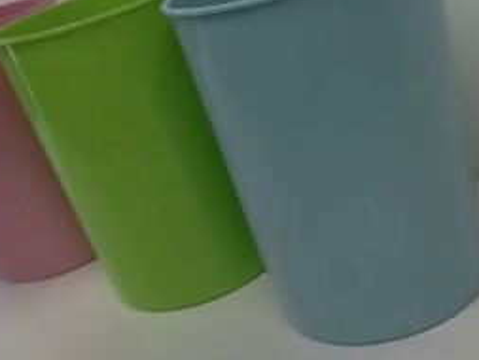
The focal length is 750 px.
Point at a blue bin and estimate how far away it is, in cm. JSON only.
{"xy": [334, 103], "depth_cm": 38.8}
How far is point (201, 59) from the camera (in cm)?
40.1
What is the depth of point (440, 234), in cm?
44.7
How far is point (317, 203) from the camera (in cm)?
42.3
